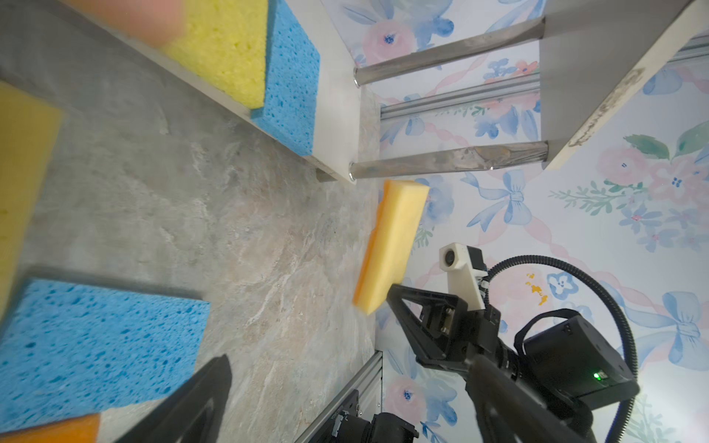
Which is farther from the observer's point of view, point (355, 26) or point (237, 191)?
point (355, 26)

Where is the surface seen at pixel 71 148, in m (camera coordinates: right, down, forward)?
(-0.187, -0.050, 0.167)

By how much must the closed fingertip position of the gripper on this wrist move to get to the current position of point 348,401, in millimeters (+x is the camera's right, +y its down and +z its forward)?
(0, 302, 444)

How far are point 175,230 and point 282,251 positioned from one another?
15.0 cm

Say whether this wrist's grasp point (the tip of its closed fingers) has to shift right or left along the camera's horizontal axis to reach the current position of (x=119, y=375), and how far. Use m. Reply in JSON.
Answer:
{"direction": "left", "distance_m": 0.166}

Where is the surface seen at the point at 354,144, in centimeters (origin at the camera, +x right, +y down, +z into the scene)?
(1.0, -13.5, 43.3)

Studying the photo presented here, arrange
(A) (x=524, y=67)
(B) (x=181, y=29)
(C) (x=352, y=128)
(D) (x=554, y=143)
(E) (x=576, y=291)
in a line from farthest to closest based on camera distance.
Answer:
(A) (x=524, y=67) > (E) (x=576, y=291) > (C) (x=352, y=128) > (D) (x=554, y=143) > (B) (x=181, y=29)

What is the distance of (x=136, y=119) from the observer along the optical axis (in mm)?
200

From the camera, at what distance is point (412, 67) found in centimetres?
35.9

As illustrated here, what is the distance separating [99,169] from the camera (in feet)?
0.590

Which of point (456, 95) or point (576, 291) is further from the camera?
point (456, 95)

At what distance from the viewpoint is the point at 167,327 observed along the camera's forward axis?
0.686 feet

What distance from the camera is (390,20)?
1.727 ft

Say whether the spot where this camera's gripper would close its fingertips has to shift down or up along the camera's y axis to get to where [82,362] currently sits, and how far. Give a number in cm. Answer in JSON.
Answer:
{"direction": "down", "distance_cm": 3.1}

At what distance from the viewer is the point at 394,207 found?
20.3cm

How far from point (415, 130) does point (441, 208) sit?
260mm

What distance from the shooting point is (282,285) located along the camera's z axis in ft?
1.182

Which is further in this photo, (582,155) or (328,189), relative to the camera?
(582,155)

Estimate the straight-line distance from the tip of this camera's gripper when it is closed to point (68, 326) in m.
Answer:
0.187

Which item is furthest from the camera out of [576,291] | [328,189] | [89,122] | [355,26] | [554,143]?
[576,291]

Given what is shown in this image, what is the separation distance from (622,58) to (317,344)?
472 millimetres

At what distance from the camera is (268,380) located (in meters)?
0.335

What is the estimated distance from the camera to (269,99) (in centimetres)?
22.2

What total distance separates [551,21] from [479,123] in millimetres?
469

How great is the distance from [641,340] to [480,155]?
1.920ft

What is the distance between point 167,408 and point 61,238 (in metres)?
0.175

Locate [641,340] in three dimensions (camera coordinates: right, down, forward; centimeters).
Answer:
(63.2, 22.6, 53.4)
